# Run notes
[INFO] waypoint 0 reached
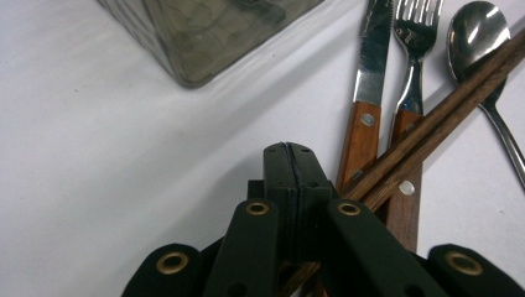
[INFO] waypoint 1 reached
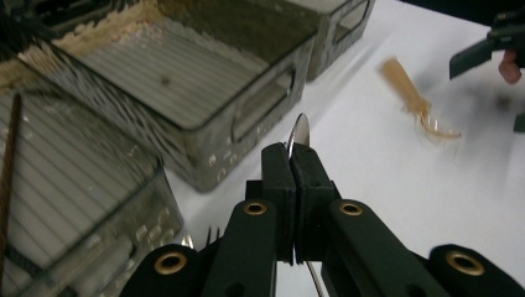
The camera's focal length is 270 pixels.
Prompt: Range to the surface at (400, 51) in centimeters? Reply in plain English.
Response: The surface at (400, 51) sits about 35.5 cm away.

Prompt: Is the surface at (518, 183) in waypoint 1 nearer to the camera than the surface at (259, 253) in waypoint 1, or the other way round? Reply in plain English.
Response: It's the surface at (259, 253) in waypoint 1.

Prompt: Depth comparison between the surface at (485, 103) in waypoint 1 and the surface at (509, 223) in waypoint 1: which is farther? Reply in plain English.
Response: It would be the surface at (485, 103) in waypoint 1.

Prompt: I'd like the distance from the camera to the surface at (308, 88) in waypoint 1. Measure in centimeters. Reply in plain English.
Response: Around 29.7 cm.

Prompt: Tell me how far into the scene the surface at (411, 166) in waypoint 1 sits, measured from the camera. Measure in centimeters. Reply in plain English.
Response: I'd estimate 24.1 cm.

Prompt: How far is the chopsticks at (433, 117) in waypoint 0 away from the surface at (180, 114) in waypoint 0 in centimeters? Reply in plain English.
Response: Approximately 11.6 cm.

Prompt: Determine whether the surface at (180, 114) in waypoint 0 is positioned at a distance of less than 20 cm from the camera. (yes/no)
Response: Yes

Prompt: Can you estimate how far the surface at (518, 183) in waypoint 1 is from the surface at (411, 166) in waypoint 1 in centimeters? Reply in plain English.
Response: About 9.3 cm.

